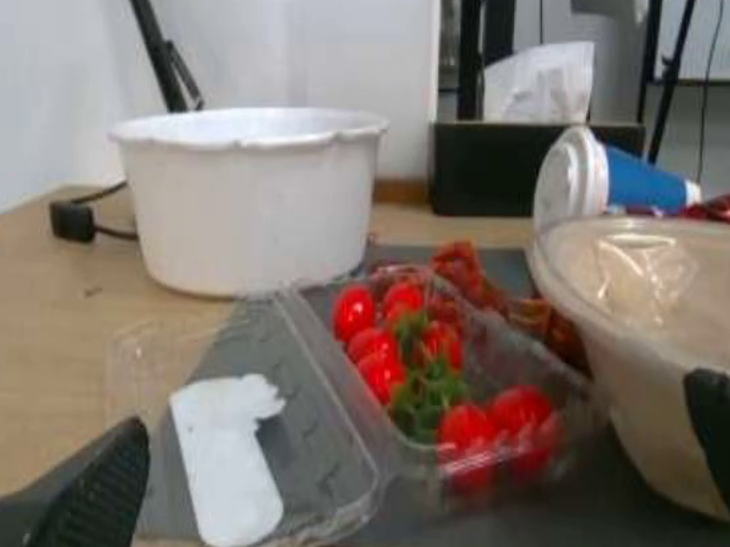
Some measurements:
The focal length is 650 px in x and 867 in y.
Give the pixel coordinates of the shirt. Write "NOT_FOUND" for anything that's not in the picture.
NOT_FOUND
Find the real distance, not the image one, between the spot at x=729, y=31 and the spot at x=677, y=111. Use millimetres. A rough figure will do. Write numbers in words.
Three hundred forty-four millimetres.
Locate a white bowl with one point. Write "NOT_FOUND" for anything that's not in the picture.
x=248, y=194
Is the distance from the camera to the spot at x=63, y=73 smaller than the distance from the camera to the tipped blue-and-white cup? Reply YES or NO. Write "NOT_FOUND" for anything that's not in the picture.
NO.
